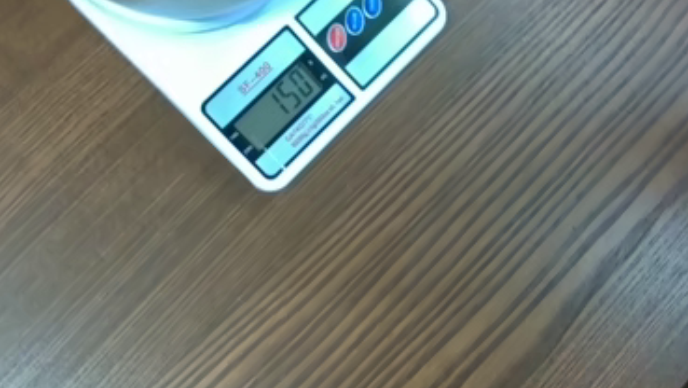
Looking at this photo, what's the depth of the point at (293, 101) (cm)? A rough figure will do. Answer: Around 33 centimeters.
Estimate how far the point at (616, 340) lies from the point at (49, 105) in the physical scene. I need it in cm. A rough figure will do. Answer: Around 35 centimeters.
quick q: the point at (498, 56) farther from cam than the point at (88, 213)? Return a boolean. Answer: True
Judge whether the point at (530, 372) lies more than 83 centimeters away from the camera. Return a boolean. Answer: False
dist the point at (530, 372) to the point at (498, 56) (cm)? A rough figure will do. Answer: Around 19 centimeters.
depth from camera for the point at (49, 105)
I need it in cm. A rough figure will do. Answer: Around 32 centimeters.
